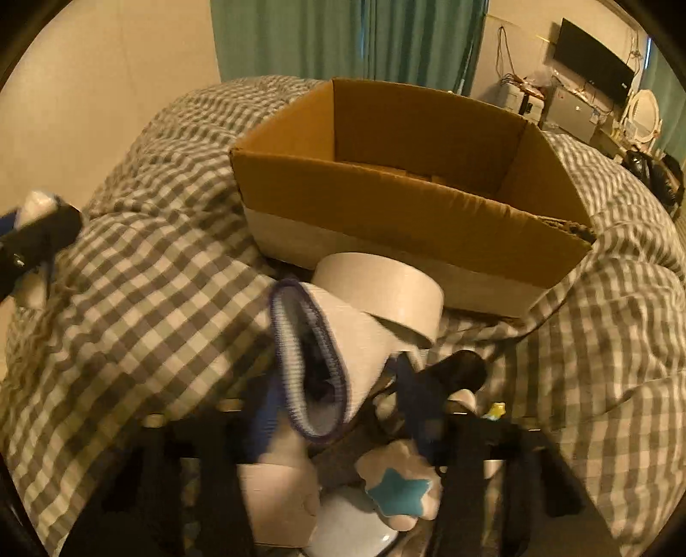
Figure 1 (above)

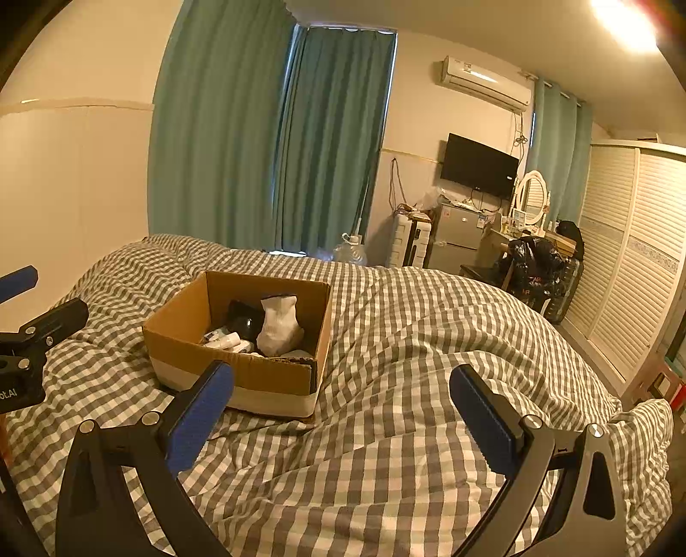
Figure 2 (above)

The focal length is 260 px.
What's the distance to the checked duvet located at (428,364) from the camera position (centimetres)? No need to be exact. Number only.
30
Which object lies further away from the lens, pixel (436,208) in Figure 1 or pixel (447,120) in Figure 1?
pixel (447,120) in Figure 1
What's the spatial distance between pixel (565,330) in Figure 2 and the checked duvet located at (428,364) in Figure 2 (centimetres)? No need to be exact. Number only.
273
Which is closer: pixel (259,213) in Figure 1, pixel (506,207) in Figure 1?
pixel (506,207) in Figure 1
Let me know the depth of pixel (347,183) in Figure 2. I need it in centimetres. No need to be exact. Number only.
232
